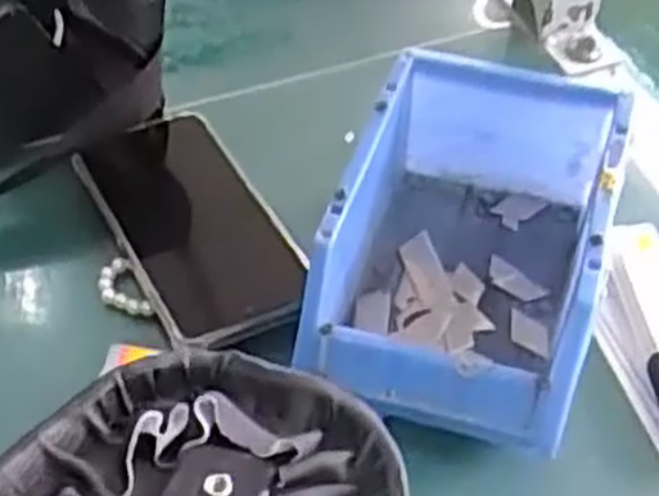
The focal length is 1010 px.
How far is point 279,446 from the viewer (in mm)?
357

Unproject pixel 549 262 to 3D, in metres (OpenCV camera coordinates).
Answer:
(0.115, 0.008, 0.537)

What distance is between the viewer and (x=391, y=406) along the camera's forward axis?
43.4cm

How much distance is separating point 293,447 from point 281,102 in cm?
32.3

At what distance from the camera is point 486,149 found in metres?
0.561

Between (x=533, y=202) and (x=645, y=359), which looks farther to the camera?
(x=533, y=202)

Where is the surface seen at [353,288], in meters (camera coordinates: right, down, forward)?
(0.012, 0.021, 0.516)

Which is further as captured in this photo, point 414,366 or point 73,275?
point 73,275

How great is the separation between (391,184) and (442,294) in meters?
0.077

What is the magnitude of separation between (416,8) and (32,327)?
1.224ft

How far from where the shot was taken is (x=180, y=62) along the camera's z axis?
2.194ft

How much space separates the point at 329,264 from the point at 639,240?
0.591ft

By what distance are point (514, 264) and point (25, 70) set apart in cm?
29.5

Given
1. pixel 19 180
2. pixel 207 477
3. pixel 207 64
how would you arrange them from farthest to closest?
1. pixel 207 64
2. pixel 19 180
3. pixel 207 477

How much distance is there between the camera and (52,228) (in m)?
0.540

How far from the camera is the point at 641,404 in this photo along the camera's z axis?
18.47 inches

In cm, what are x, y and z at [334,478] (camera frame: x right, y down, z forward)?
(0.2, 8.1, 35.3)

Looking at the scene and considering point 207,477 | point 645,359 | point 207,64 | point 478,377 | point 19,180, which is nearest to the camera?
point 207,477

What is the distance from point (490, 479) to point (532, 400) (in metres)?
0.049

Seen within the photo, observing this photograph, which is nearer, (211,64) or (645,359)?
(645,359)

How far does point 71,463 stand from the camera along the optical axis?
0.353 meters

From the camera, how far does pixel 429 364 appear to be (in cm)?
43.0

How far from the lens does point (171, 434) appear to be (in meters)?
0.363
